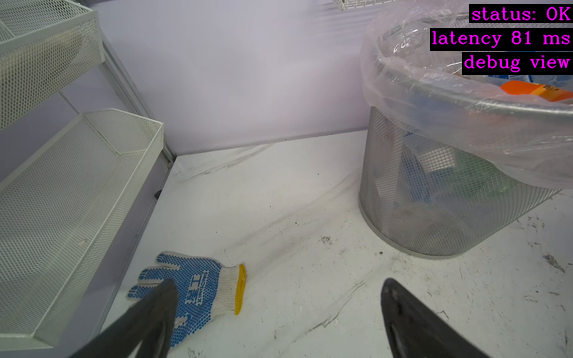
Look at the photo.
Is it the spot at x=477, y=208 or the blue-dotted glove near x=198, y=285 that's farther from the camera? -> the blue-dotted glove near x=198, y=285
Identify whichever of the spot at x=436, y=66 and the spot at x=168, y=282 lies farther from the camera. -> the spot at x=436, y=66
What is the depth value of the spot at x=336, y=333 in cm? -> 29.9 centimeters
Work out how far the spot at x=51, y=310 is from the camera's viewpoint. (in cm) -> 19.3 centimeters
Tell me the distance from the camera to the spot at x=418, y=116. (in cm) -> 19.6 centimeters
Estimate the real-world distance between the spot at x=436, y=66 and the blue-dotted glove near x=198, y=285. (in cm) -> 53.7 centimeters
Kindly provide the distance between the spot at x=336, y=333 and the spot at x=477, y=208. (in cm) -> 24.6 centimeters
